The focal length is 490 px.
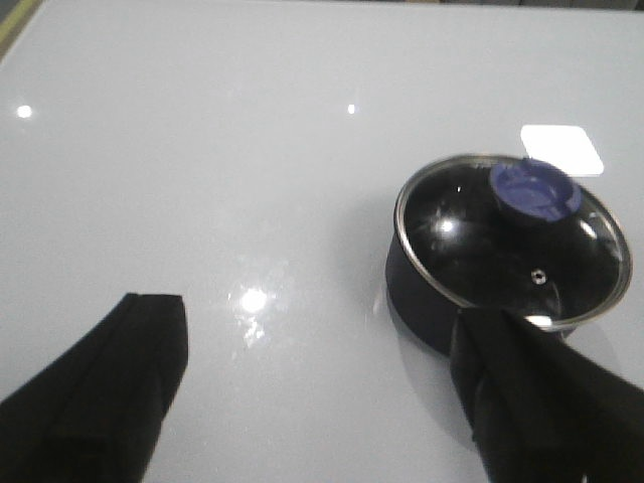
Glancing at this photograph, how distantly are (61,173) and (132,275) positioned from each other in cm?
15.4

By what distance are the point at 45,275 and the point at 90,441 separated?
16.29 inches

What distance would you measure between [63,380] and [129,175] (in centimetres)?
46.0

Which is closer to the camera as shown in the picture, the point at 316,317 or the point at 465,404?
the point at 465,404

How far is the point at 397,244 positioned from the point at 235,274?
0.498ft

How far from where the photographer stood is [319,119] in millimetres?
587

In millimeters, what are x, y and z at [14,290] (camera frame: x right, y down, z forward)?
(-258, 58, 420)

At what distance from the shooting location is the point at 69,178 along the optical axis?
1.654 ft

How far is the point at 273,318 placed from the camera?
419mm

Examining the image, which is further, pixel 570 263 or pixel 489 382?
pixel 570 263

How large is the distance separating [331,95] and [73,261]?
0.348m

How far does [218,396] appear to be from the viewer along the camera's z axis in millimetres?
375

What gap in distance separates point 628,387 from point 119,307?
9.8 centimetres

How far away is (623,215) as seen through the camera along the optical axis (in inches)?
20.19

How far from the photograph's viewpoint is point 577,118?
0.613 metres

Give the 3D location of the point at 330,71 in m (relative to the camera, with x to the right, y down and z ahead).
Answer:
(0.010, -0.195, 0.649)

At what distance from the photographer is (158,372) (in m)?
0.094

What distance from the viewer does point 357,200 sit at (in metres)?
0.508

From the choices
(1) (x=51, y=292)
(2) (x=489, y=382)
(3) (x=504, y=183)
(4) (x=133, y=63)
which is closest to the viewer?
(2) (x=489, y=382)

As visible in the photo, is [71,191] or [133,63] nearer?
[71,191]

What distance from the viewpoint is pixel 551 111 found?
2.033ft

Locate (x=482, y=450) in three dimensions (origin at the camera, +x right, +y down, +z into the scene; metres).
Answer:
(0.030, 0.043, 0.093)

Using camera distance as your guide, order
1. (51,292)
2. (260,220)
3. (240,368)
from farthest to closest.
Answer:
(260,220) > (51,292) > (240,368)
